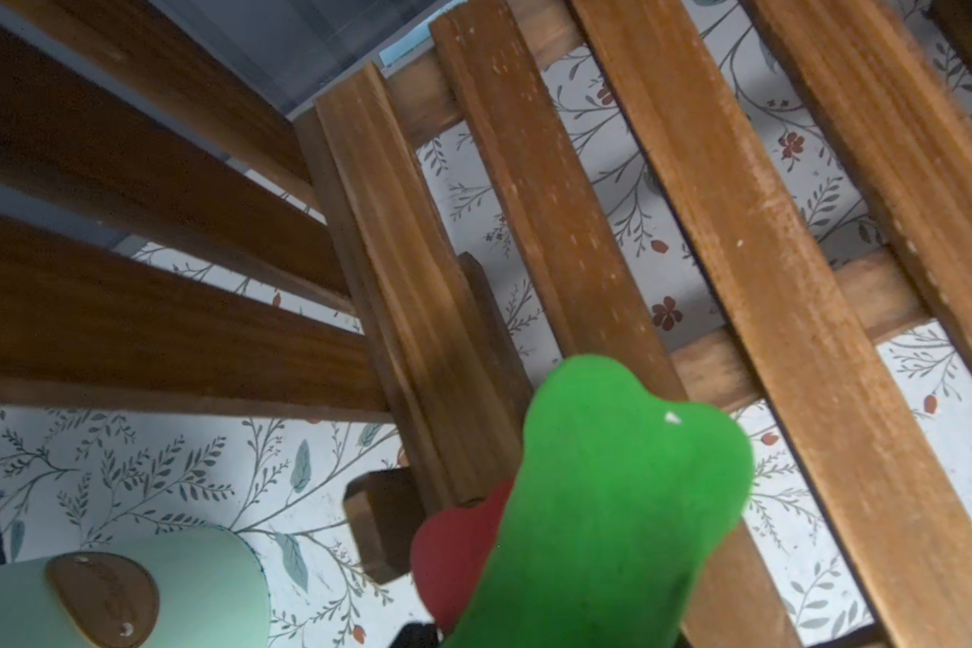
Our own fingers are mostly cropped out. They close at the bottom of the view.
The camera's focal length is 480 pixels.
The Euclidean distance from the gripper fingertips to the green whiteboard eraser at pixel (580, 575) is 31mm.
